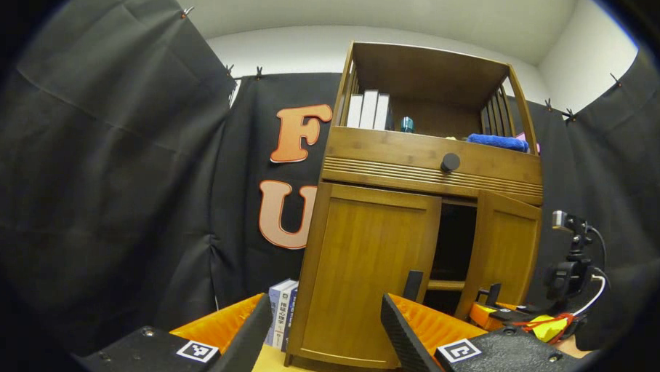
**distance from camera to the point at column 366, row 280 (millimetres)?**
460 mm from the camera.

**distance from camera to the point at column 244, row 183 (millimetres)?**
1085 mm from the camera.

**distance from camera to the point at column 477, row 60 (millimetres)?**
599 mm from the camera.

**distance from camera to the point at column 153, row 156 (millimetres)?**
712 mm from the camera.

